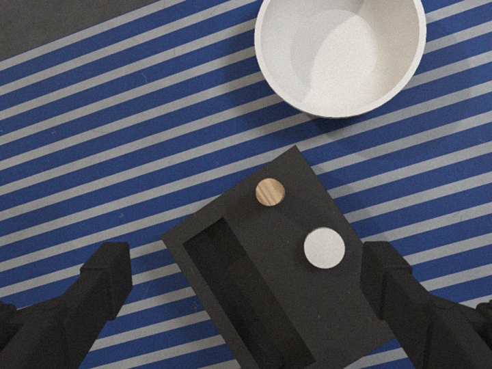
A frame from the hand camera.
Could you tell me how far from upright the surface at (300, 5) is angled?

47°.

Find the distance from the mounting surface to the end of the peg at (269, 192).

26 millimeters.

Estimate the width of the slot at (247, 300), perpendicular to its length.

30 millimeters.

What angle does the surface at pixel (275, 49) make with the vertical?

43°.

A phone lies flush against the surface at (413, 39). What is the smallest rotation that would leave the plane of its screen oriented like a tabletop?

76°.

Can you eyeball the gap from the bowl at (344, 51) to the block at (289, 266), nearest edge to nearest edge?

20 millimeters.

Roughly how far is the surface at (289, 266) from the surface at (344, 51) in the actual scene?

141 millimeters.

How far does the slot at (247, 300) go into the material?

22 millimeters.

